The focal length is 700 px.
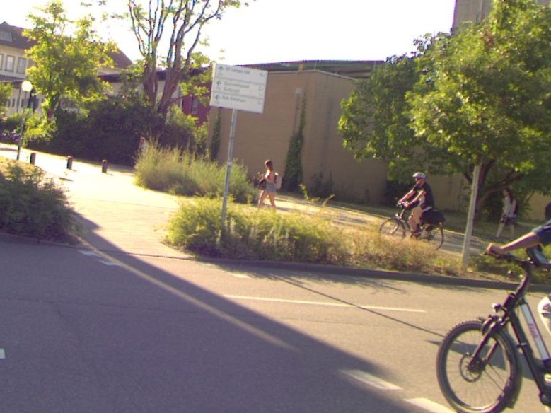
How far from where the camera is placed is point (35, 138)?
47941 millimetres

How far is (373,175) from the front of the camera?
119 feet

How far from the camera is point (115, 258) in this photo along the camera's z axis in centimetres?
1078

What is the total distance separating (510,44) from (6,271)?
35.1 ft

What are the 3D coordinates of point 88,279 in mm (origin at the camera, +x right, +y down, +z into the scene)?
(-2337, 893, 8551)

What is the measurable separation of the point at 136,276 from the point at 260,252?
3777 millimetres

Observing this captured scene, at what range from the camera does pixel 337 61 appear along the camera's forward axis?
184 feet

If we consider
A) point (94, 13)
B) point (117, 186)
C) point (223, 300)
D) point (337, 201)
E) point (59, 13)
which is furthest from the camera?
point (59, 13)

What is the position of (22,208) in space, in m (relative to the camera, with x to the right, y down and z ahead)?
(-4.11, 0.06, 10.90)

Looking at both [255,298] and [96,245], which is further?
[96,245]

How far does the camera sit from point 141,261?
10847 millimetres

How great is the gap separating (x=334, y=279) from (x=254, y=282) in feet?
7.01

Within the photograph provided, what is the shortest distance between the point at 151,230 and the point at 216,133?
82.1ft

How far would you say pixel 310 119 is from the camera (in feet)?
110

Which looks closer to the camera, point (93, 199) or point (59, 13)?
point (93, 199)

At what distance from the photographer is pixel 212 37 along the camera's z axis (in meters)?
46.3

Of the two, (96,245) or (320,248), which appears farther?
(320,248)

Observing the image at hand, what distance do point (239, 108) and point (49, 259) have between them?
472cm

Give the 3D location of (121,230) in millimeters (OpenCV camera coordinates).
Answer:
(-3044, 479, 13585)

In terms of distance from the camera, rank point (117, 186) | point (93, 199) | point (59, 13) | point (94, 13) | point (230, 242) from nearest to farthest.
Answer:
point (230, 242)
point (93, 199)
point (117, 186)
point (94, 13)
point (59, 13)

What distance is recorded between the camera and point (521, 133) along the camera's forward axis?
47.9 feet

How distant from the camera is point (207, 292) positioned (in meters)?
9.04

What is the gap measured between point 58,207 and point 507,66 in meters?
9.12
